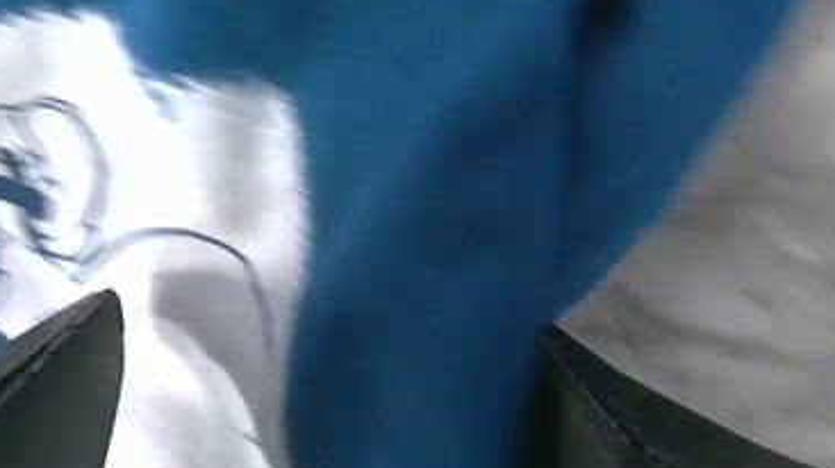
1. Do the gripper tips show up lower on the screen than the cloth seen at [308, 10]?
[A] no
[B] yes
[B]
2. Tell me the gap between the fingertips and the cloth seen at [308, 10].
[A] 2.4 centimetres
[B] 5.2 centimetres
[B]
